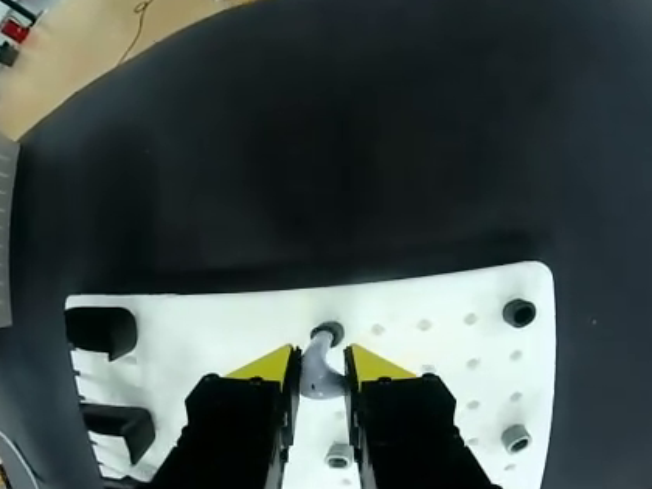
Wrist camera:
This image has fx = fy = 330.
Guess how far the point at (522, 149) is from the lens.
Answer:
The camera is 12.9cm from the point at (522, 149).
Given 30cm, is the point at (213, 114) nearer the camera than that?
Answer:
Yes
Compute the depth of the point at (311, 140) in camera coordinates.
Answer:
Looks like 15.6cm.
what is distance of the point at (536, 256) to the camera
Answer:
I'd say 12.5cm.
